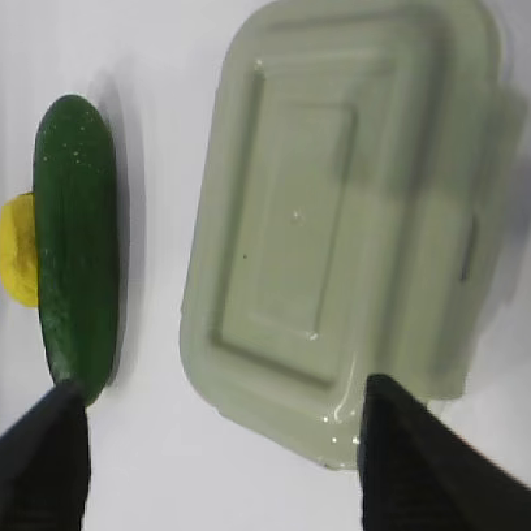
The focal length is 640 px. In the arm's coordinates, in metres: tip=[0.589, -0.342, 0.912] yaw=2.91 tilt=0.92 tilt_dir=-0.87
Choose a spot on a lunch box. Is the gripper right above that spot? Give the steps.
Lunch box: pixel (340, 220)
Spot straight below the gripper: (494, 382)
Gap right in the image ≈ -0.019 m
Gap up in the image ≈ 0.049 m
Image right, in the arm's axes = (cos(yaw), sin(yaw)) = (cos(2.91), sin(2.91)) = (-0.973, 0.230)
Image up, in the arm's axes = (-sin(yaw), cos(yaw)) = (-0.230, -0.973)
Move = gap right × image right + gap up × image up = -0.019 × (-0.973, 0.230) + 0.049 × (-0.230, -0.973) = (0.007, -0.052) m
Target = tip + move = (0.589, -0.342) + (0.007, -0.052) = (0.596, -0.394) m
Length of the move = √(0.007² + (-0.052)²) = 0.052 m
Lined up (within 0.02 m)? 0.052 ≥ 0.02, so no
